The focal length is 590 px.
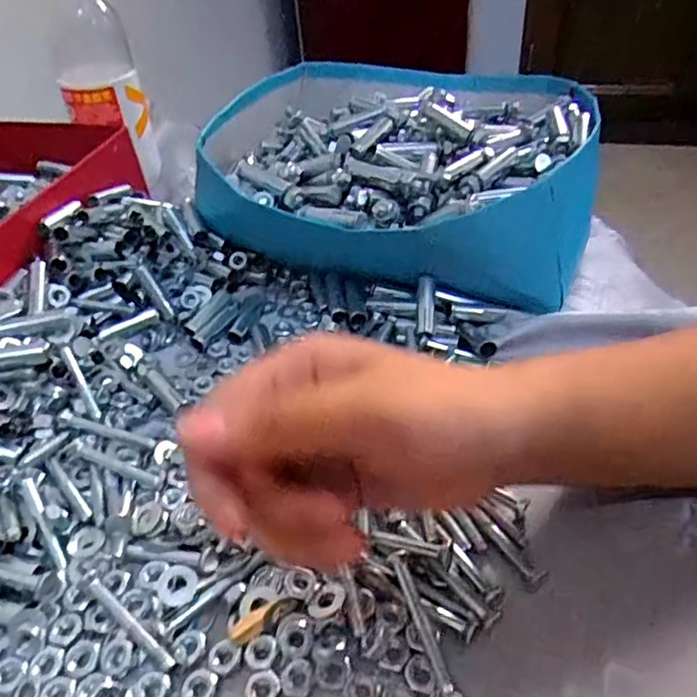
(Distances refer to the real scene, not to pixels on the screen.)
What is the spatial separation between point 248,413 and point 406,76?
0.474 meters

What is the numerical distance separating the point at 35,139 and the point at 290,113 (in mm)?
253

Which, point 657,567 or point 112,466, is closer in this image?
point 657,567

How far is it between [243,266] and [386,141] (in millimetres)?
135

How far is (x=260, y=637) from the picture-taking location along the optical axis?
0.241m

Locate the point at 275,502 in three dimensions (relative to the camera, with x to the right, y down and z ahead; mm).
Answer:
(-21, 45, 172)

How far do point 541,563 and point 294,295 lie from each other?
9.55 inches

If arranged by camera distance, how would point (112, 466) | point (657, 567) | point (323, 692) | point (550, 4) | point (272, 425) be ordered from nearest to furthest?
point (272, 425)
point (323, 692)
point (657, 567)
point (112, 466)
point (550, 4)

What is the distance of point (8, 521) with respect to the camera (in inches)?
10.94

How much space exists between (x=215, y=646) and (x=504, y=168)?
319 millimetres

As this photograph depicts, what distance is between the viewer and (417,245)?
13.81 inches

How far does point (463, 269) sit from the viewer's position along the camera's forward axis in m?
0.366

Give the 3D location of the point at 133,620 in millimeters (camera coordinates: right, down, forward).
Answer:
(-88, 112, 245)

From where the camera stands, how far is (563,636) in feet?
0.788

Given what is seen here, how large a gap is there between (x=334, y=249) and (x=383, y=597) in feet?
0.696

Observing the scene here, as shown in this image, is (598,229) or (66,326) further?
(598,229)

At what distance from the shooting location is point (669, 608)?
0.248 m

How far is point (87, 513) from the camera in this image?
0.952 ft

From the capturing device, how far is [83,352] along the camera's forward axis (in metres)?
0.351

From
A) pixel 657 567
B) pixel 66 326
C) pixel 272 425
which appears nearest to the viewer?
pixel 272 425

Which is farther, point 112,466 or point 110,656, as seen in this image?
point 112,466

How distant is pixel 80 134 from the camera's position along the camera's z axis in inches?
19.61

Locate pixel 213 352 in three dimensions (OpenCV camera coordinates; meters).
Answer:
(-0.086, 0.003, 0.381)
